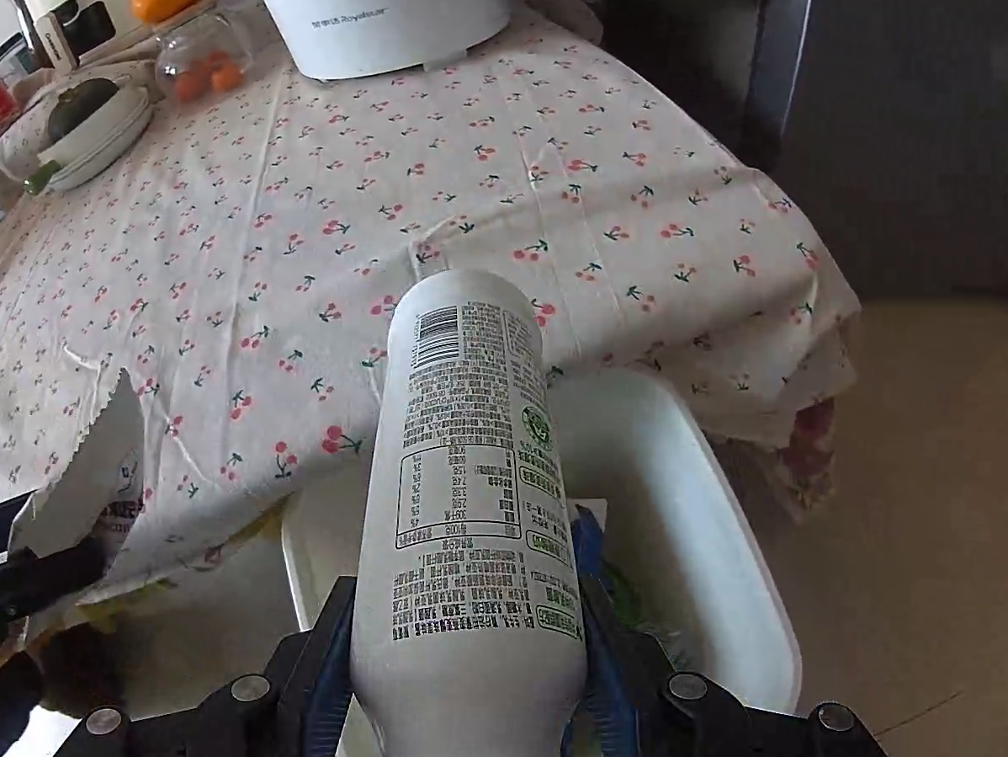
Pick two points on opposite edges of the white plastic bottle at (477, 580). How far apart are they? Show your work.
Actual size ≈ 4.3 cm
Opposite edges: (358, 580), (575, 580)
Apparent size = 575 - 358 = 217 px
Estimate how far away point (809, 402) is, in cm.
28.1
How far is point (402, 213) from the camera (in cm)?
27.9
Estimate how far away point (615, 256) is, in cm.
23.5
